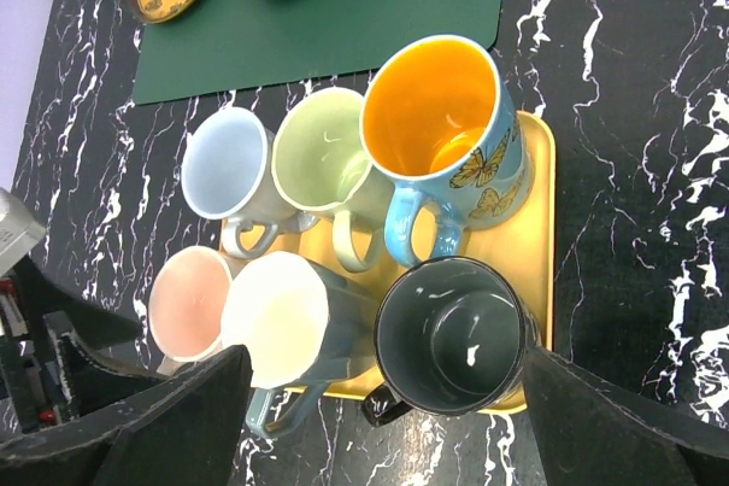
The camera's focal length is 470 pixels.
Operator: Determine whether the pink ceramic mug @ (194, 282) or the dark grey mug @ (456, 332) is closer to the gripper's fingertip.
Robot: The dark grey mug.
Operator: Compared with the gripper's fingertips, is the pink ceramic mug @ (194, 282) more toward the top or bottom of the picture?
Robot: Top.
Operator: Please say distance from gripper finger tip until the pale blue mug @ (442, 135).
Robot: 224 millimetres.
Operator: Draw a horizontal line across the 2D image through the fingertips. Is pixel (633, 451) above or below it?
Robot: Below.
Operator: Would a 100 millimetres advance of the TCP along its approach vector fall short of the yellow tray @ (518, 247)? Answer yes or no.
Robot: Yes.
